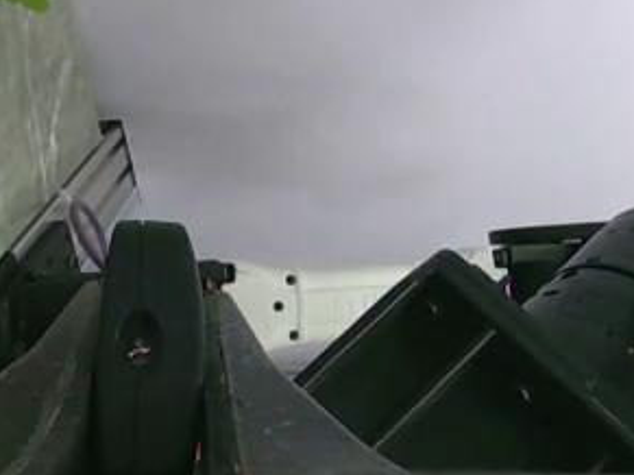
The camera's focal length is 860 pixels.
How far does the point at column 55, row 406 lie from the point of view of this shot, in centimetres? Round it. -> 9 centimetres
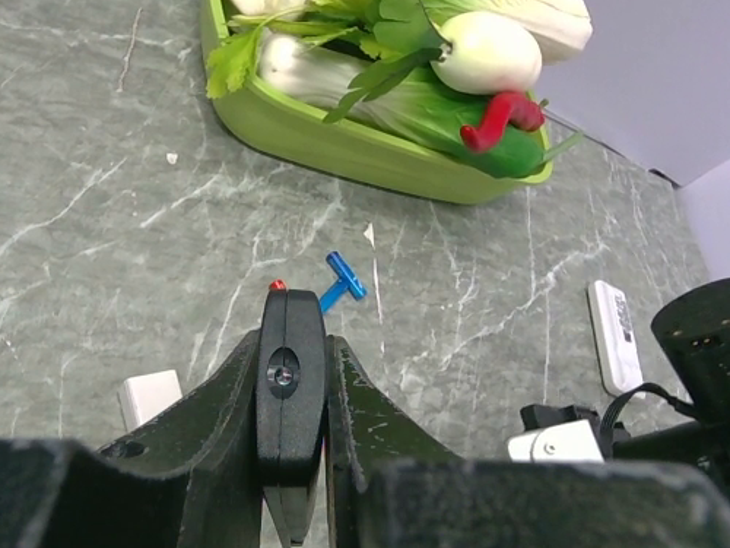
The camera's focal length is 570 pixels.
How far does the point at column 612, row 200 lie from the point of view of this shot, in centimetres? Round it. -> 79 centimetres
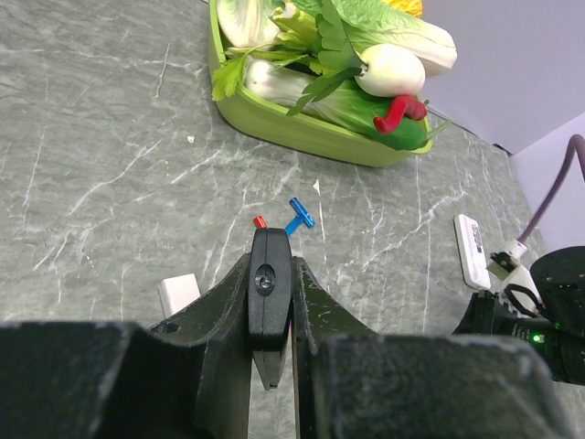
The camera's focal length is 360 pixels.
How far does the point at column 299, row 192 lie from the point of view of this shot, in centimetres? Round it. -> 47 centimetres
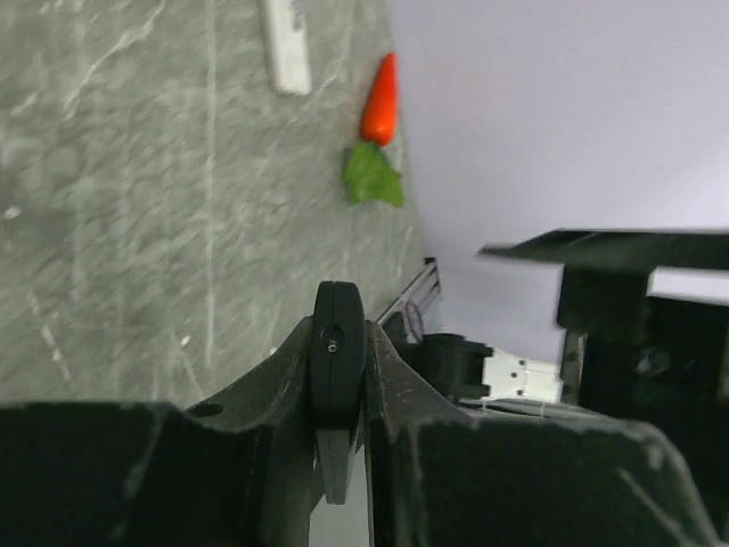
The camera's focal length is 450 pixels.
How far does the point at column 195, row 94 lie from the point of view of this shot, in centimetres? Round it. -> 35 centimetres
